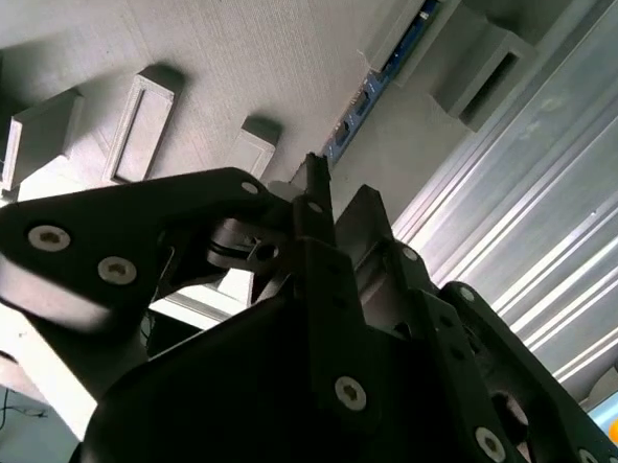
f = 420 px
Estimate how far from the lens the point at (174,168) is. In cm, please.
20.0 cm
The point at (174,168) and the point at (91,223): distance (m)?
0.127 m
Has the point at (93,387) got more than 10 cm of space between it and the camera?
no
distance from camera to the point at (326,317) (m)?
0.081 m
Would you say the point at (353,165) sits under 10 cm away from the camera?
no
